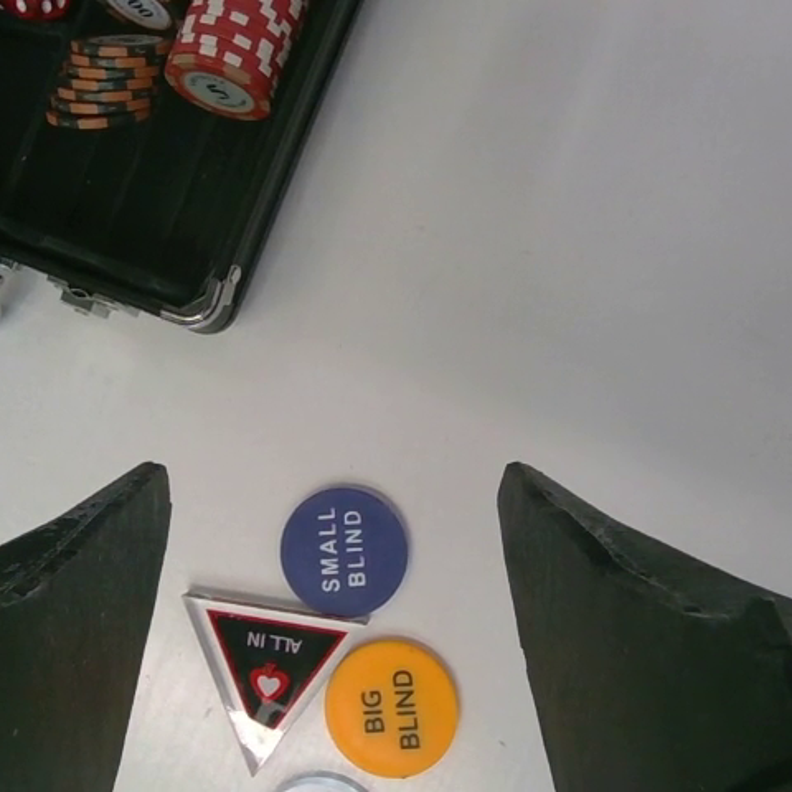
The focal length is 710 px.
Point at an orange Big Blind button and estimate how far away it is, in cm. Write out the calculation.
Location: (391, 697)
Edges: (325, 709), (457, 709)
Apparent size = 457 - 325 = 132 px
Real size ~ 4.8 cm
Distance = focal length * real size / apparent size = 710 * 4.8 / 132 = 25.8 cm
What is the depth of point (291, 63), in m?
0.26
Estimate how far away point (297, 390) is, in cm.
27.6
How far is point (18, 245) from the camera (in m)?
0.26
